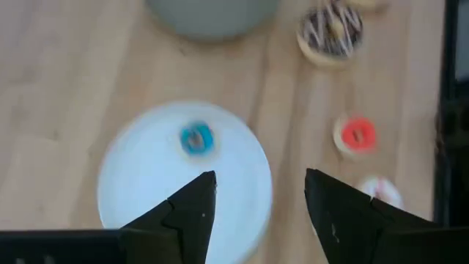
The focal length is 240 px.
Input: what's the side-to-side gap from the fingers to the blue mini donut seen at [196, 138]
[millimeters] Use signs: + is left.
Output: +58
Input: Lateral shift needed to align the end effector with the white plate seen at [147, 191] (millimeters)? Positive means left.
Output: +115
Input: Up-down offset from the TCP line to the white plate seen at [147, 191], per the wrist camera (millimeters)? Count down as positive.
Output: +103
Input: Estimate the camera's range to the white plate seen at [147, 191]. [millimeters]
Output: 279
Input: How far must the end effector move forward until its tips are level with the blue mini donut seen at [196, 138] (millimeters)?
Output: 167
